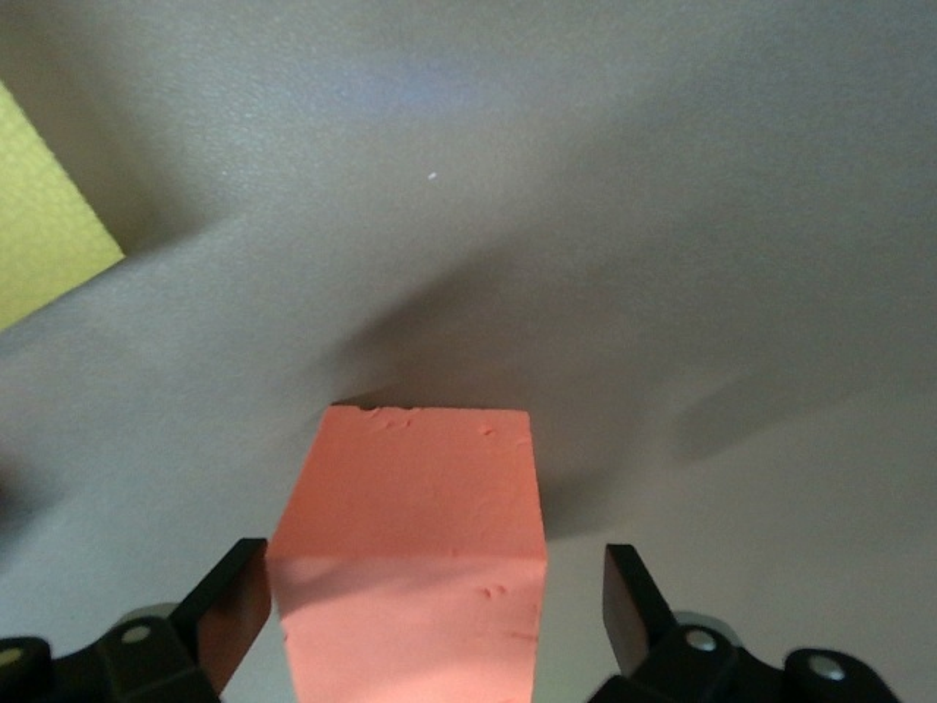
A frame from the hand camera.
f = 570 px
claw tip to the pink block located at (x=407, y=549) distance - 46 mm
delta to the yellow block located at (x=56, y=245) (gripper frame) - left by 86 mm / up by 91 mm / back by 26 mm
